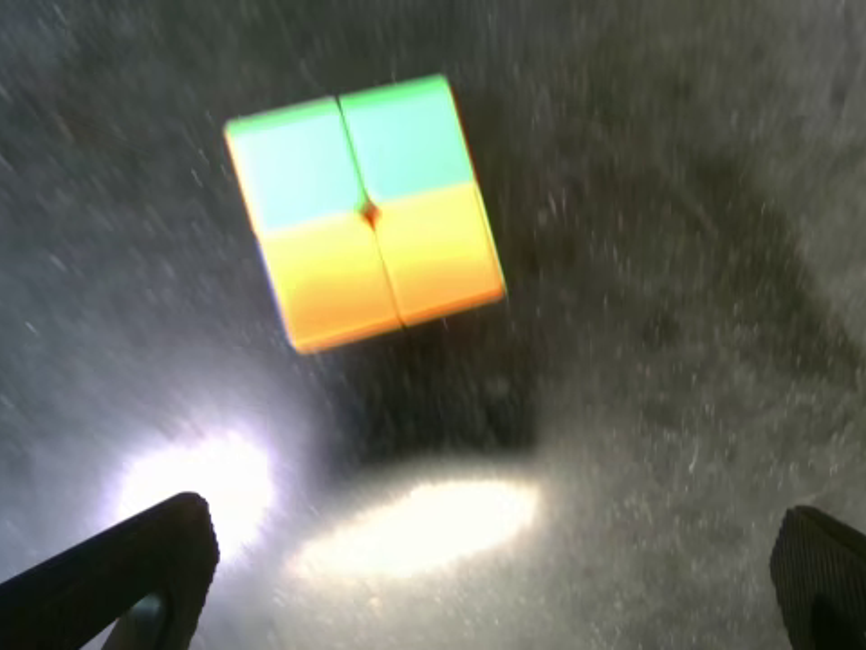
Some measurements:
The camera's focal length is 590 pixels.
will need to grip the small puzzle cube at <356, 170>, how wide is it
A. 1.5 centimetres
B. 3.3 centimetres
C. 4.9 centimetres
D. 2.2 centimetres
C
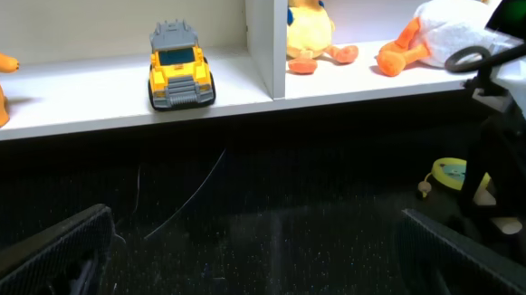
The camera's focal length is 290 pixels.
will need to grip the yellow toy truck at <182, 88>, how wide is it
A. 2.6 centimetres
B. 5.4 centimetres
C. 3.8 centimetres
B
